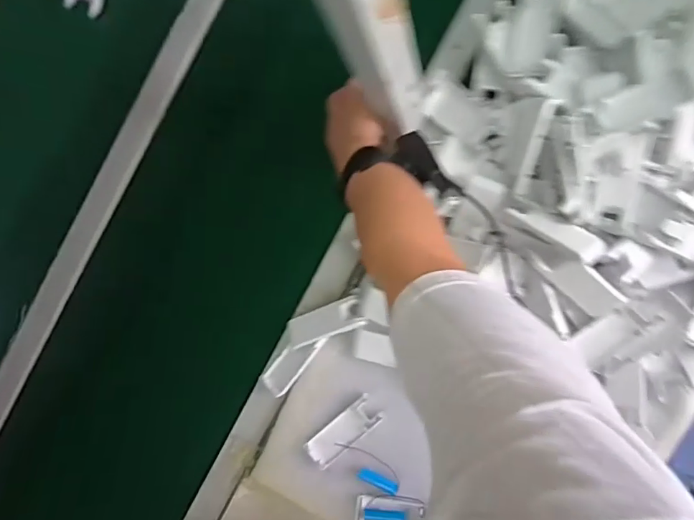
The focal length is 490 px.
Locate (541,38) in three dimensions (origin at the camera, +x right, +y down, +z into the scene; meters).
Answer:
(0.211, -0.234, 0.537)

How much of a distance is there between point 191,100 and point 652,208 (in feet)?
1.960

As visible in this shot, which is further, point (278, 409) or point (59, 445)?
point (59, 445)

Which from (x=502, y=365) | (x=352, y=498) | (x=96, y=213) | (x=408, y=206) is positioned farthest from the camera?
(x=96, y=213)

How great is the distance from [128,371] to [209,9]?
0.537m

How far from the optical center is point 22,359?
695mm

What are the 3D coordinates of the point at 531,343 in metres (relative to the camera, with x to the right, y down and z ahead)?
(0.106, 0.049, 0.267)

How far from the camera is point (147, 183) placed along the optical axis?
728 millimetres

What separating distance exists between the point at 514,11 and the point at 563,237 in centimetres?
26.3

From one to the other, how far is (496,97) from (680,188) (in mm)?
217

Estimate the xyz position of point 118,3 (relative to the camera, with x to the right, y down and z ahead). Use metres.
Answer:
(-0.303, -0.339, 0.725)

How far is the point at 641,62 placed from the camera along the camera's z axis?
472 millimetres

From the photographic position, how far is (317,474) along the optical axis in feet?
1.871

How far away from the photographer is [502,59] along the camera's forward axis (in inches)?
21.57

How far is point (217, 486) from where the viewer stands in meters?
0.606

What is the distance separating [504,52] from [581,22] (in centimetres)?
8.6

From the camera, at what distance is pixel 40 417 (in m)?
0.723

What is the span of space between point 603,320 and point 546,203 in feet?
0.447

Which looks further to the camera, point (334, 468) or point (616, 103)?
point (334, 468)

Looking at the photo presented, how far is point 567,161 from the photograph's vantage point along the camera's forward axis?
0.478 metres

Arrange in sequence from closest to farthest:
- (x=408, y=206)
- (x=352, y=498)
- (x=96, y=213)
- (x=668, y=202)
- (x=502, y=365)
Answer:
(x=502, y=365) < (x=408, y=206) < (x=668, y=202) < (x=352, y=498) < (x=96, y=213)

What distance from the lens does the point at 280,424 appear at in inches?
23.33

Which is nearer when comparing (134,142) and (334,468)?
(334,468)
